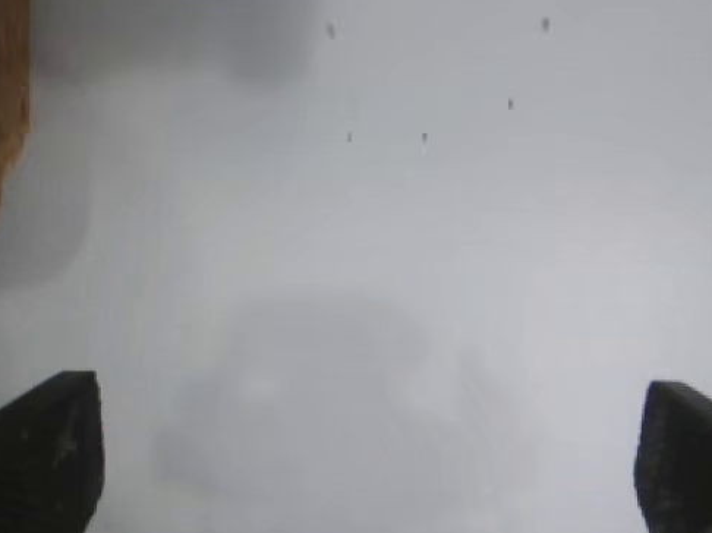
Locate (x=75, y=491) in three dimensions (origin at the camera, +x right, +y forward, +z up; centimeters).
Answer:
(-4.1, 11.3, -3.3)

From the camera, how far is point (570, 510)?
315 millimetres

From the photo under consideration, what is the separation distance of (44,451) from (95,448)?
18mm

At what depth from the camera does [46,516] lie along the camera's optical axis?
10.5cm

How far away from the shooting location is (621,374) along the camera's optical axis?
0.31 metres

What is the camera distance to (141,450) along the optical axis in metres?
0.31

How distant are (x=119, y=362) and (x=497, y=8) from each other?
0.20m

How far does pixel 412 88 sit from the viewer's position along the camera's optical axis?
0.28m

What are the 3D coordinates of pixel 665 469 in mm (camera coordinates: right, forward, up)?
(46, 114, -30)

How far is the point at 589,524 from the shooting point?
31.6cm

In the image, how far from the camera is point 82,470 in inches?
4.55

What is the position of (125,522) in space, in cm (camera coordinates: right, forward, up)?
(-9.5, 32.0, -10.5)

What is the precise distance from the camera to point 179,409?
12.00 inches

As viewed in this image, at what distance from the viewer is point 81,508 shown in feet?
0.38

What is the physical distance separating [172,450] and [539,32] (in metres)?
0.22
